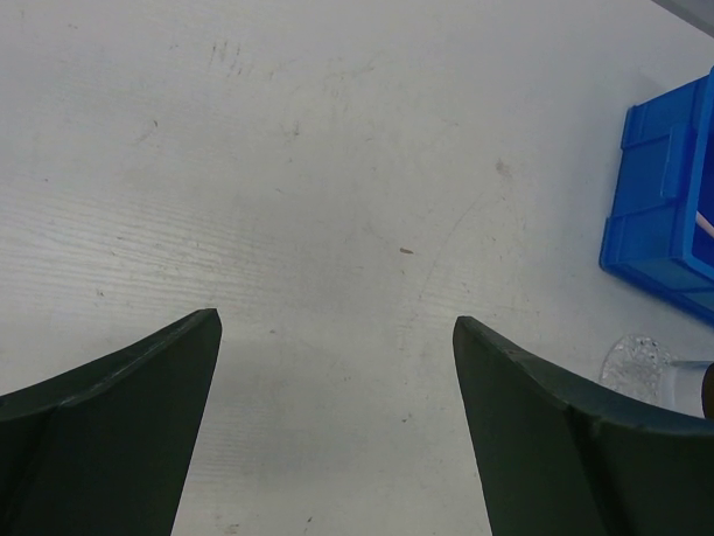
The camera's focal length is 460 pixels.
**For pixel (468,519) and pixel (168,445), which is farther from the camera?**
Pixel (468,519)

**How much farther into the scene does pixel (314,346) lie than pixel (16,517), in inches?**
10.4 inches

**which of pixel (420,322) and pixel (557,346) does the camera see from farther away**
Pixel (557,346)

